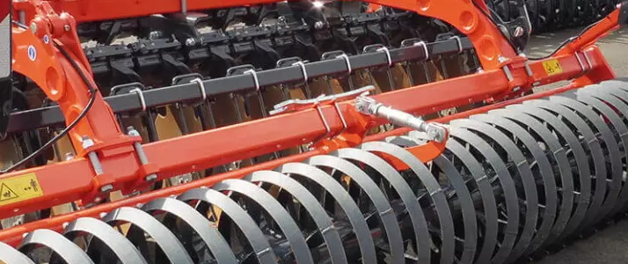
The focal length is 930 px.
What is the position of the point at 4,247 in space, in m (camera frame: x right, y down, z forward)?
(-0.84, 0.32, 2.53)

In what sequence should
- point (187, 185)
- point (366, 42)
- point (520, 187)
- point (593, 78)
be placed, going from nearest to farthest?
point (187, 185), point (520, 187), point (593, 78), point (366, 42)

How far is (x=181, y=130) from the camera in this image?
14.9ft

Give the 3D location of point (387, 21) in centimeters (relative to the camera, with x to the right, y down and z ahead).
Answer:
(47, -71, 600)

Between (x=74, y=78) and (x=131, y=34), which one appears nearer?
(x=74, y=78)

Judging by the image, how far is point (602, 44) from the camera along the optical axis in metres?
9.80

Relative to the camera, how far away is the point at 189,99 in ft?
13.5

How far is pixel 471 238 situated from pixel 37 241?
5.43 ft

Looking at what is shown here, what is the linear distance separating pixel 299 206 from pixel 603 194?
5.09 ft

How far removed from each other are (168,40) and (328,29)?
1.08 metres

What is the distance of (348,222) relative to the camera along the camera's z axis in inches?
132

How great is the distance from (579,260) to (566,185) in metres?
0.52

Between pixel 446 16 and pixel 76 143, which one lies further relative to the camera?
pixel 446 16

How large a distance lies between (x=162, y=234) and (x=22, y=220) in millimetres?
1443

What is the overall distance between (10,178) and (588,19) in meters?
8.75

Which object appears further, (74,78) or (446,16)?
(446,16)

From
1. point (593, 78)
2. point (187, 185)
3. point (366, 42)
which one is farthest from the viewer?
point (366, 42)

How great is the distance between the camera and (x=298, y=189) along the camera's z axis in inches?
122

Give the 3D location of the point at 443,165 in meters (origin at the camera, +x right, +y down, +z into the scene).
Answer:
(0.50, 0.13, 3.57)

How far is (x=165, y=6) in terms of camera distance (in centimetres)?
536

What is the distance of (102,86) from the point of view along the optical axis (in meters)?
4.82

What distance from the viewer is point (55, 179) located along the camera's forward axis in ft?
10.1

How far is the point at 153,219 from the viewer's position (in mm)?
2771
